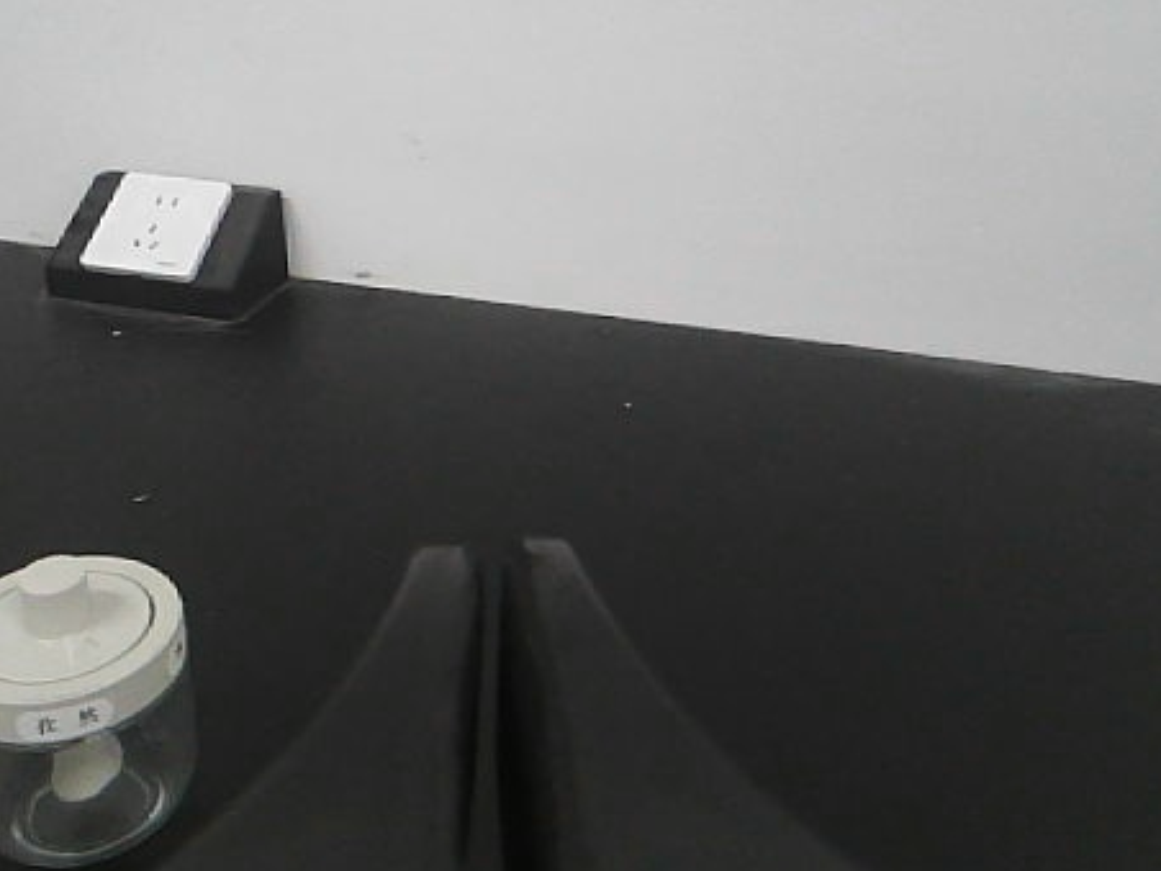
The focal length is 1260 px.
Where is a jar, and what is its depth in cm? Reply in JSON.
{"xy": [65, 656], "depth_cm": 41.3}
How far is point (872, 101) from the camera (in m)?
0.77
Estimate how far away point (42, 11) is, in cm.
91.1
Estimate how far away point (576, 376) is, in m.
0.79
